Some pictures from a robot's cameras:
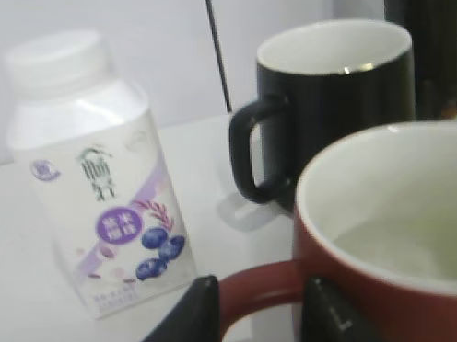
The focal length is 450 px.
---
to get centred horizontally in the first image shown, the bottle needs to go right.
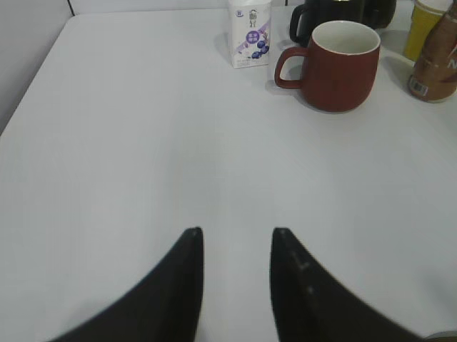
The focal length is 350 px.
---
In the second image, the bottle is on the right.
